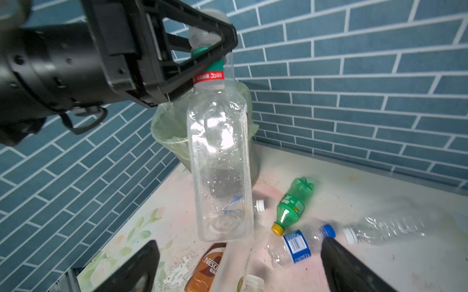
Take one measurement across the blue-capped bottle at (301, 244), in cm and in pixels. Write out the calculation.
Real span: about 16.3 cm
Edges: (269, 254), (335, 234)
Apparent span = sqrt((335 - 269)^2 + (254 - 234)^2) = 69 px
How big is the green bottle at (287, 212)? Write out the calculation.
Real span: about 16.1 cm
Edges: (276, 234), (306, 179)
Apparent span = sqrt((306 - 276)^2 + (234 - 179)^2) = 63 px
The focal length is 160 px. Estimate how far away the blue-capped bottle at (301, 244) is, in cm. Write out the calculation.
Distance = focal length * real span / apparent span = 160 * 16.3 / 69 = 37.8 cm
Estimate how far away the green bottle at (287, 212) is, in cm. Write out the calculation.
Distance = focal length * real span / apparent span = 160 * 16.1 / 63 = 40.9 cm
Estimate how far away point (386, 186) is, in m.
0.44
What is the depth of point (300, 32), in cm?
37.2
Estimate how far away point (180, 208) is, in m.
0.60
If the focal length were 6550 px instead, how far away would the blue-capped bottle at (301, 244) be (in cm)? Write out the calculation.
Distance = focal length * real span / apparent span = 6550 * 16.3 / 69 = 1547.3 cm
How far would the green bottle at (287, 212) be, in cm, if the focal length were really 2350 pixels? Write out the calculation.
Distance = focal length * real span / apparent span = 2350 * 16.1 / 63 = 600.6 cm
